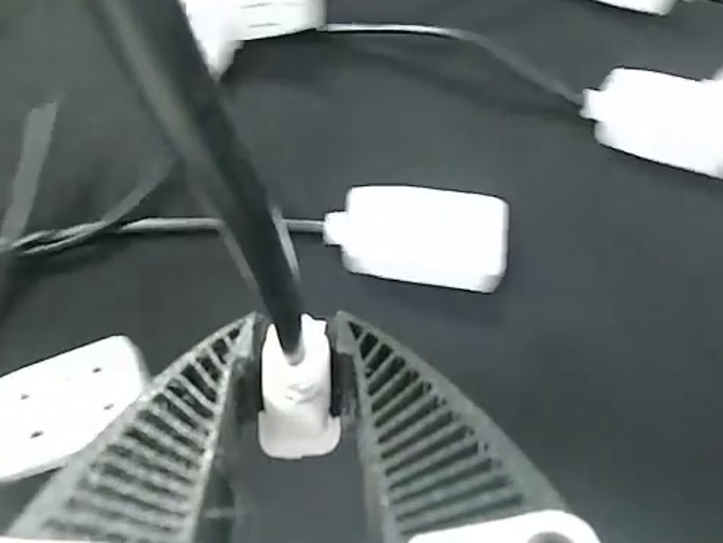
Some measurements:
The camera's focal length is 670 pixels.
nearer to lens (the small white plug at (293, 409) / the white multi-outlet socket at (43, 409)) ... the small white plug
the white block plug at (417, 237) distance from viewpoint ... 8.9 inches
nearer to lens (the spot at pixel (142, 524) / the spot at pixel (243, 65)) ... the spot at pixel (142, 524)
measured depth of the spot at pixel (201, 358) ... 4.6 inches
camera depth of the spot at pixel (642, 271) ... 10.0 inches
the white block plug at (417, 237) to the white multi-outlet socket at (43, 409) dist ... 5.0 inches
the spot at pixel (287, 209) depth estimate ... 9.7 inches
